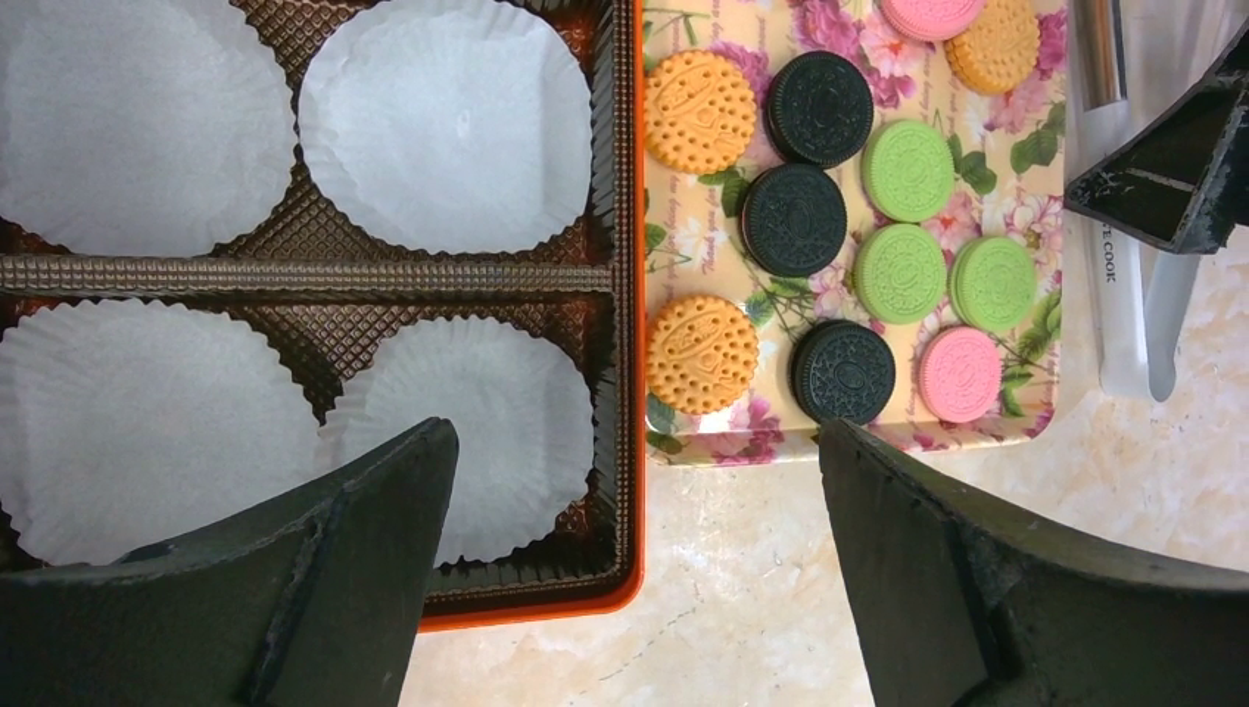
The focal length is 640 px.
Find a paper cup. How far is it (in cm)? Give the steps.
Location: (466, 371)
Endpoints: (378, 352), (560, 510)
Size in pixels = sqrt((560 - 378)^2 + (510 - 352)^2) = 241 px
Actual size ≈ 8.7 cm
Depth = focal length * actual size / size in pixels = 640 * 8.7 / 241 = 23.1 cm
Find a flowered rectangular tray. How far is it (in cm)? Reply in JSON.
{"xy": [1003, 131], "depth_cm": 30.1}
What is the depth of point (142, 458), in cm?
20.9
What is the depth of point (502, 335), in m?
0.229
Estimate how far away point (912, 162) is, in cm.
27.6
